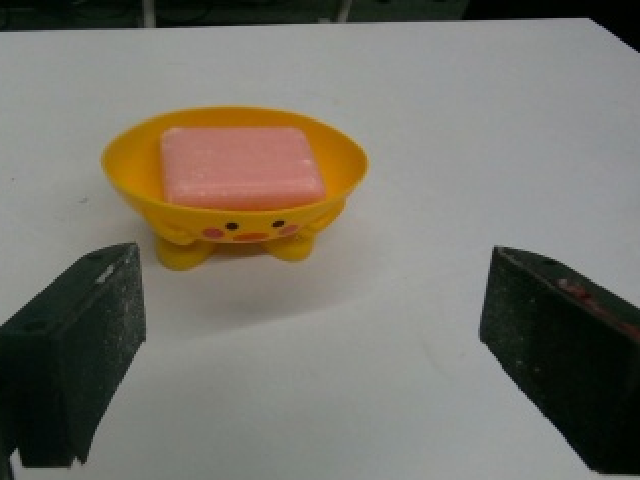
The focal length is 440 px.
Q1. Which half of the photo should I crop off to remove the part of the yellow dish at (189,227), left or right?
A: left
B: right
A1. A

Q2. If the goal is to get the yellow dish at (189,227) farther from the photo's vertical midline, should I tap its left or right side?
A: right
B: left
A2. A

